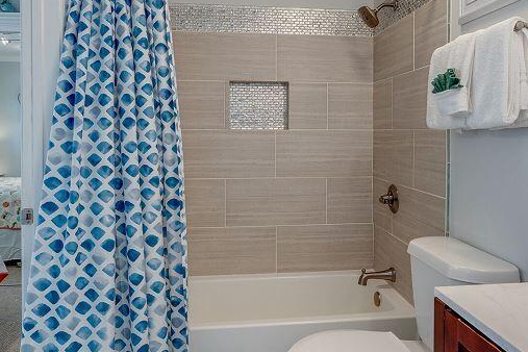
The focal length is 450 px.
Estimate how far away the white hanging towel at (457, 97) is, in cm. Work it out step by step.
Endpoints: (458, 36), (450, 130)
True size ≈ 34.5 cm
Size in the image = sqrt((458 - 450)^2 + (130 - 36)^2) = 94 px
Depth = focal length * true size / size in the image = 450 * 34.5 / 94 = 165.2 cm
